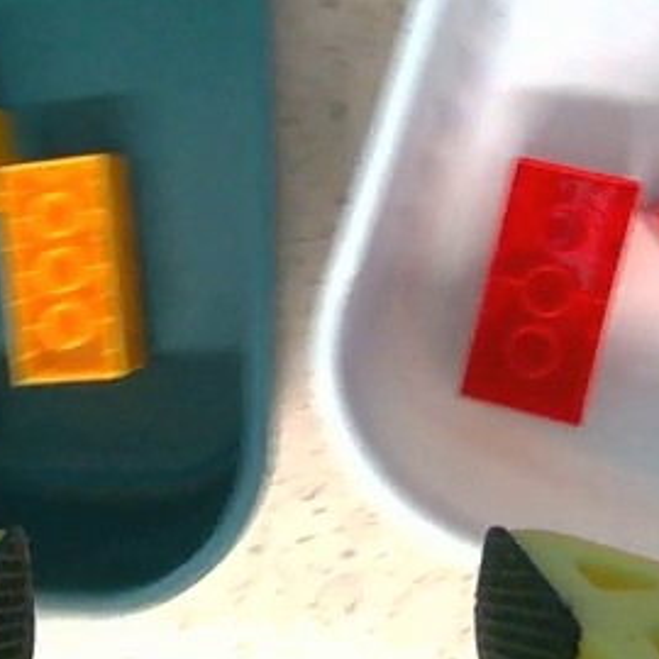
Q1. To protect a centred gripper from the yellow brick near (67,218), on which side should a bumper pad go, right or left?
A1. left

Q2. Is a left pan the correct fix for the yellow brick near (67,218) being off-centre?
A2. yes

